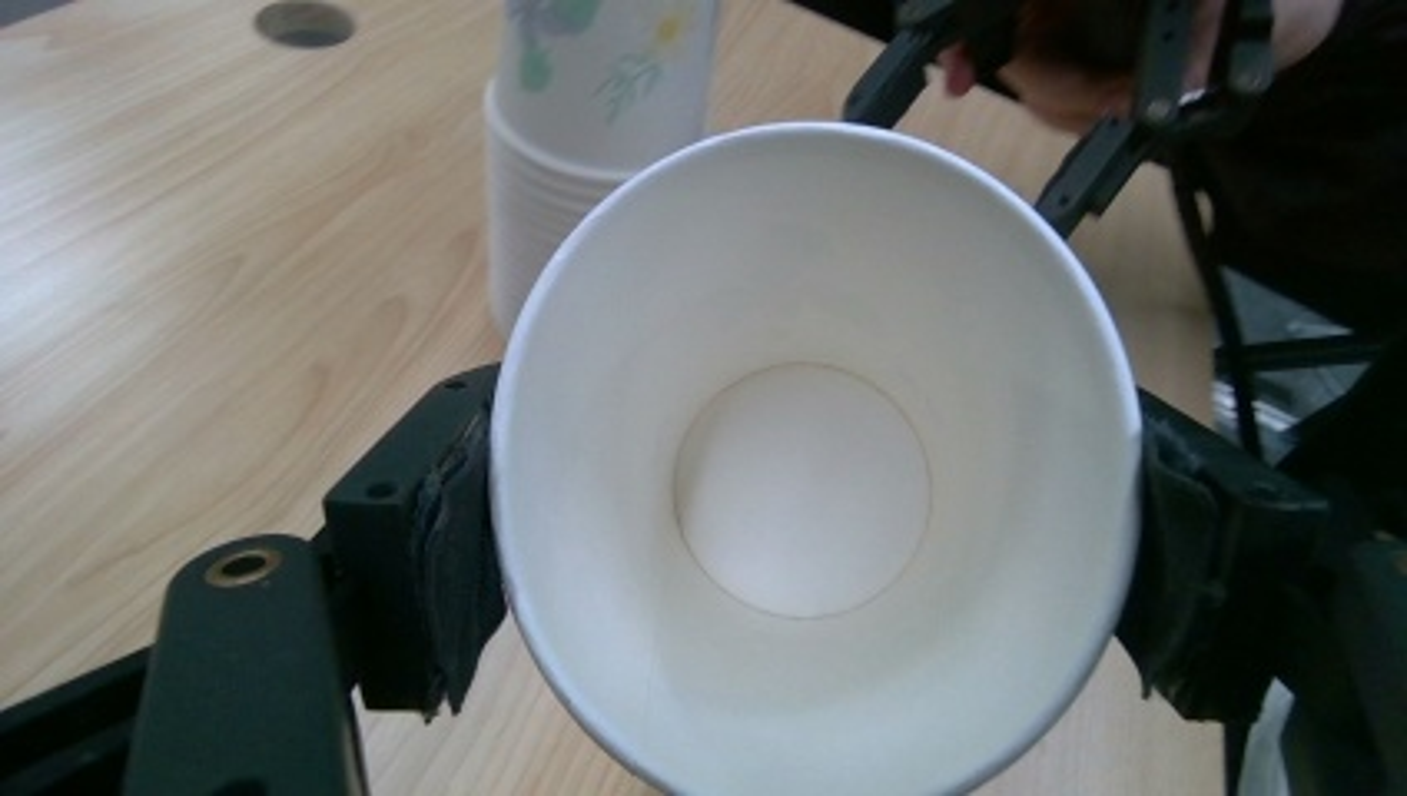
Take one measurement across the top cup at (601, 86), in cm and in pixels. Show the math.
True size ≈ 6.0 cm
Edge pixels: (499, 86), (708, 86)
Apparent size = 708 − 499 = 209 px
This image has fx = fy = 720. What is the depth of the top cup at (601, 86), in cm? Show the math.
Distance from the camera = focal length × true size ÷ apparent size = 720 × 6.0 ÷ 209 = 20.7 cm
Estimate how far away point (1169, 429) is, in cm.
8.1
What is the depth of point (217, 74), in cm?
34.9
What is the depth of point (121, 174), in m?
0.30
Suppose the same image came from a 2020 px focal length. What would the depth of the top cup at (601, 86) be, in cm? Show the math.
Distance from the camera = focal length × true size ÷ apparent size = 2020 × 6.0 ÷ 209 = 58.0 cm
